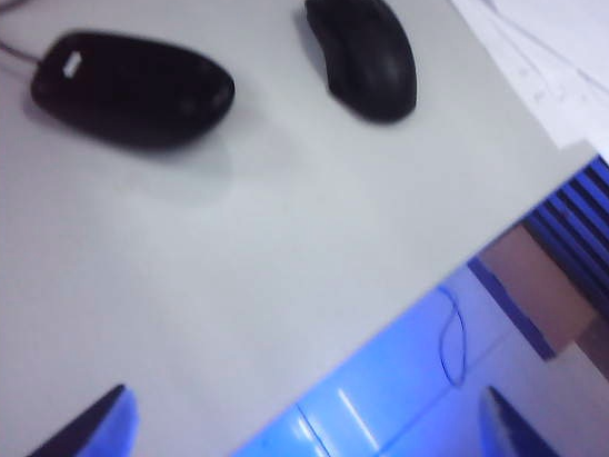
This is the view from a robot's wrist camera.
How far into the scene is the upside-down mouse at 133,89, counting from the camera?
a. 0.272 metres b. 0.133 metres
a
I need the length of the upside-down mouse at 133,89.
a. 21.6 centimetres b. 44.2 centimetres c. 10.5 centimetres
c
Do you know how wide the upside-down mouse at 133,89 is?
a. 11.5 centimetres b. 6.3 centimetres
b
